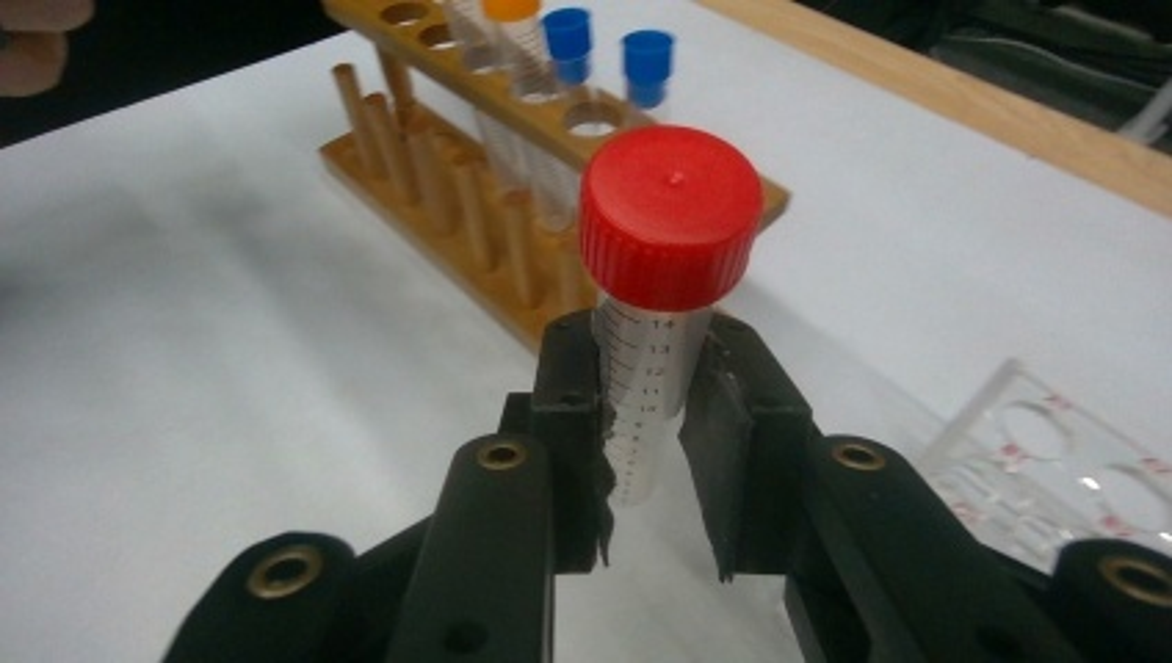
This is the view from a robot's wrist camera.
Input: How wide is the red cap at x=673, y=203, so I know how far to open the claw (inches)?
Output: 0.6 inches.
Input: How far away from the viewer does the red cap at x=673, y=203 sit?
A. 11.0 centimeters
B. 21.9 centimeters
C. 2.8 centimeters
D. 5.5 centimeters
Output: D.
